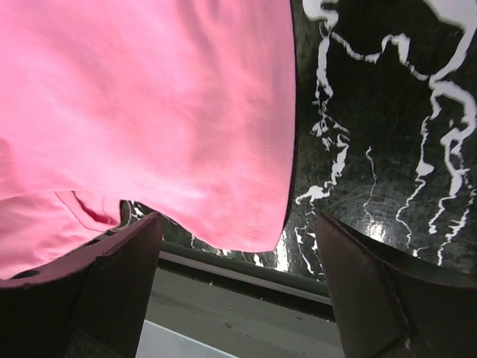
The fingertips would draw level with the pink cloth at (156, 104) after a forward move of 7 centimetres.
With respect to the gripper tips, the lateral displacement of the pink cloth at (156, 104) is 5 centimetres left.
